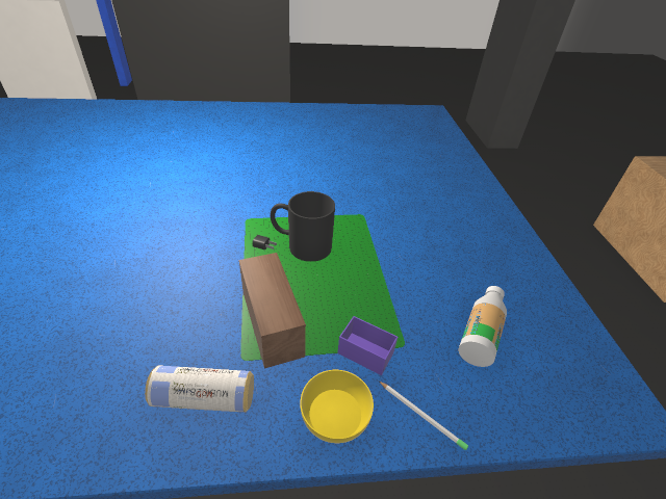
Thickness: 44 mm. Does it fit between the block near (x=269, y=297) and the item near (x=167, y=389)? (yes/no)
No
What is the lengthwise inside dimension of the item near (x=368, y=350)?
73 mm
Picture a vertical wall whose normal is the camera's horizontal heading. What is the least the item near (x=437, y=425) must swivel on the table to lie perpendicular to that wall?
52 deg
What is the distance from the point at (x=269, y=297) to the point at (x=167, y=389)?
181 mm
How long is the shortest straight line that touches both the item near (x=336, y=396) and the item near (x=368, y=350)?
42 mm
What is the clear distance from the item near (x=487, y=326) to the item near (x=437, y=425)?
116 mm
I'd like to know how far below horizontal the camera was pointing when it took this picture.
41 deg
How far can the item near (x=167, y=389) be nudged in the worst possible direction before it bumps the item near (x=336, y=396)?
69 mm
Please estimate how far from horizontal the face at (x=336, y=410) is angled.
0 deg
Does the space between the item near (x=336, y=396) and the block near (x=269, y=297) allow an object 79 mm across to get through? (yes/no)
No
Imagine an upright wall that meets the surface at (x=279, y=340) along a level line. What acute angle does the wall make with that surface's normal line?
90 deg
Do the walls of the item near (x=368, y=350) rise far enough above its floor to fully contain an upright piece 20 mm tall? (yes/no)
Yes
